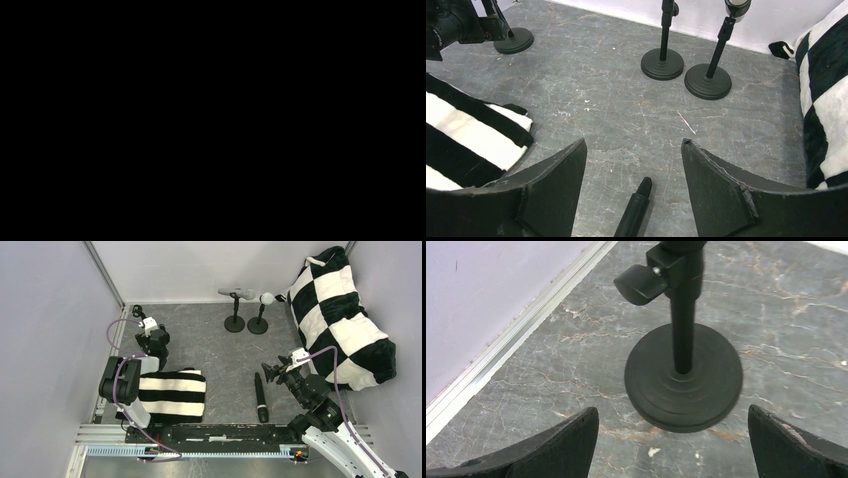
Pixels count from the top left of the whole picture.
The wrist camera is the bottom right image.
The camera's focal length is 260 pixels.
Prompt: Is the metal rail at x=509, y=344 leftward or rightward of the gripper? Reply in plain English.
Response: Compared with the jaws, the metal rail at x=509, y=344 is off to the left.

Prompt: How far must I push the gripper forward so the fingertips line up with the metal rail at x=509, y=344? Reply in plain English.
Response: Looking down the gripper's axis, the fingertips are behind the metal rail at x=509, y=344 by 12.5 cm.

